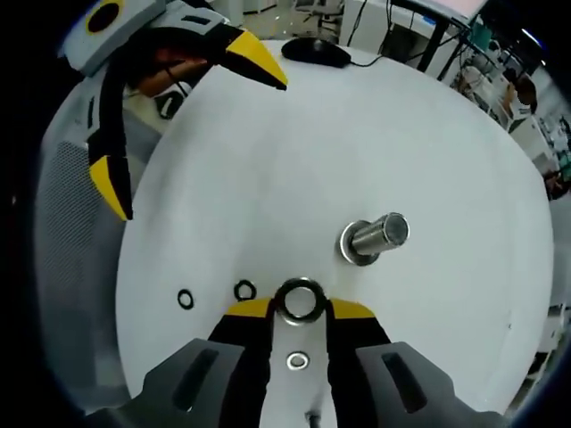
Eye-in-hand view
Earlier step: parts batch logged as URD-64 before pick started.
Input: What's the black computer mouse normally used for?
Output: It's used to move the pointer and click things on a computer.
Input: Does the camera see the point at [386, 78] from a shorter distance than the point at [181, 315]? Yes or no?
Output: no
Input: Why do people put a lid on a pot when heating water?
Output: It keeps the heat in so the water boils faster.
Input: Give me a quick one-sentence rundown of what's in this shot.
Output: A gripper with yellow-tipped fingers holds a metal ring over a white table with a few smaller rings and an upright metal post, while a second gripper sits at the upper left.
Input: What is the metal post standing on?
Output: The white table
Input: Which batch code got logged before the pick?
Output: URD-64
